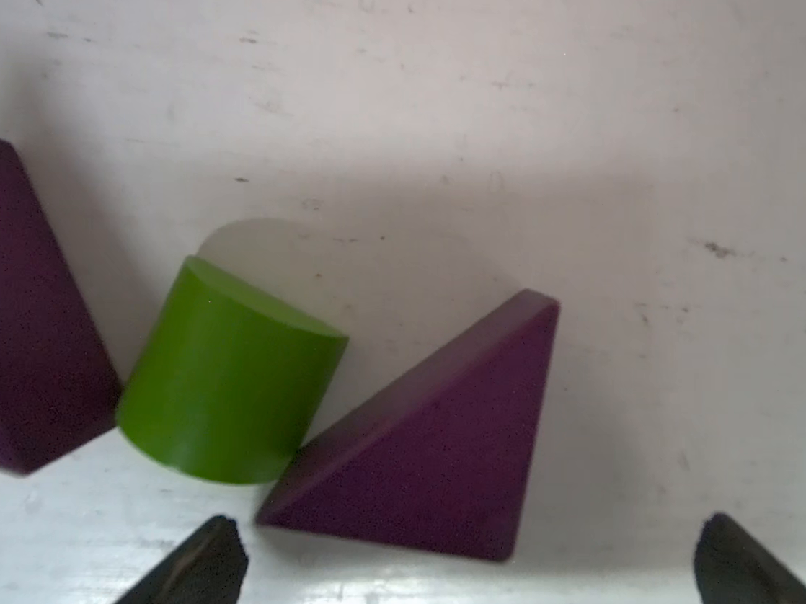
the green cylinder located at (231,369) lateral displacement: 4.3 centimeters left
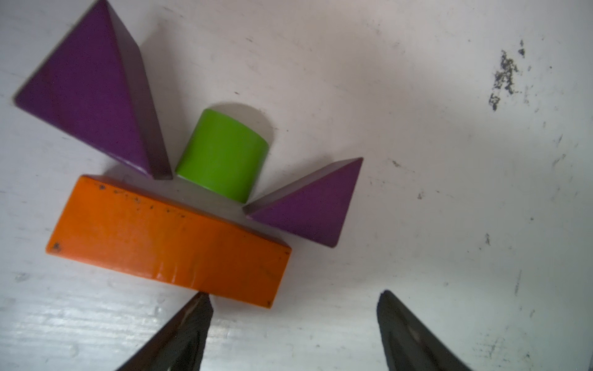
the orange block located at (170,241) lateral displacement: 5.2 centimeters left
